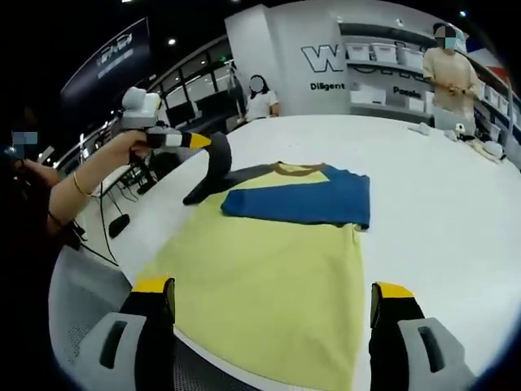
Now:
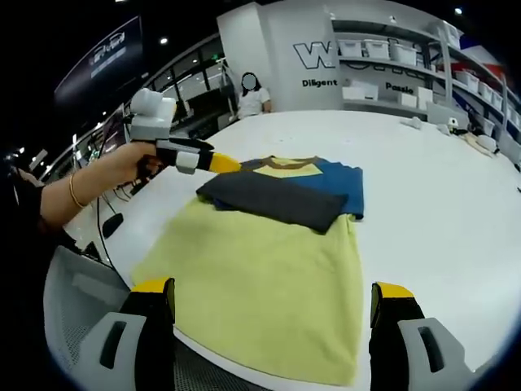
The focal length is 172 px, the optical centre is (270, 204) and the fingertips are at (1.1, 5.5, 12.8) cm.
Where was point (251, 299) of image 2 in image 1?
[254, 303]
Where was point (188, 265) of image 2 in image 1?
[194, 268]
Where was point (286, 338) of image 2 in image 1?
[286, 343]
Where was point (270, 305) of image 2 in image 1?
[272, 310]
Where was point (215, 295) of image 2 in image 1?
[219, 298]
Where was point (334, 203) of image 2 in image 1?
[340, 211]
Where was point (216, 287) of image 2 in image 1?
[220, 291]
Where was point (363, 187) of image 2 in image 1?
[370, 196]
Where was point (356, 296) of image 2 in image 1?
[358, 305]
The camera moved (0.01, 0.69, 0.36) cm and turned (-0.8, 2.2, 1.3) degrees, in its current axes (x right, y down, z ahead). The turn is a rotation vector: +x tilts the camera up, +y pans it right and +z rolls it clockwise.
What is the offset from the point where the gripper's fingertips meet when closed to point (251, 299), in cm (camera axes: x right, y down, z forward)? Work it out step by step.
Same point in image 1: (254, 303)
Lens distortion: too large to triangulate
Depth ≈ 18.3 cm
Right of the camera ≈ -2.2 cm
Down from the camera ≈ 11.4 cm
From the fingertips = (right, down, depth) - fingertips = (-2.2, 11.4, 18.3) - (1.1, 5.5, 12.8) = (-3.3, 5.9, 5.5) cm
Between the fingers? no
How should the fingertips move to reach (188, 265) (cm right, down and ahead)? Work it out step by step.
Same point in image 1: (194, 268)
Lens distortion: too large to triangulate
Depth ≈ 23.7 cm
Right of the camera ≈ -12.8 cm
Down from the camera ≈ 9.6 cm
From the fingertips = (right, down, depth) - fingertips = (-12.8, 9.6, 23.7) - (1.1, 5.5, 12.8) = (-13.9, 4.1, 10.9) cm
Between the fingers? no
